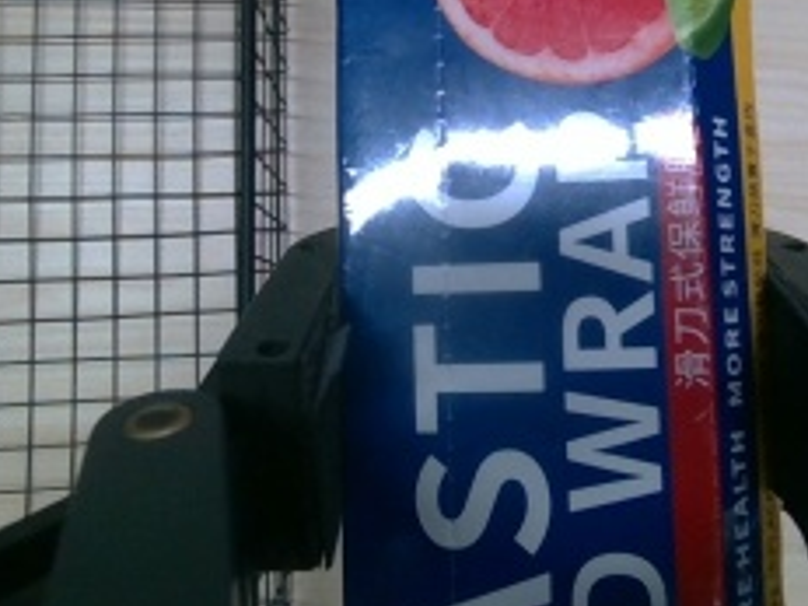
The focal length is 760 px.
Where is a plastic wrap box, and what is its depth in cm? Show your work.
Location: (536, 253)
Edge pixels: (342, 237), (744, 232)
Apparent size = √((744 − 342)² + (237 − 232)²) = 402 px
Real size ≈ 4.1 cm
Depth = focal length × real size / apparent size = 760 × 4.1 / 402 = 7.8 cm
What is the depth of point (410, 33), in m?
0.079
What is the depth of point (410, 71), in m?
0.078
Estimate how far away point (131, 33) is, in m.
0.250
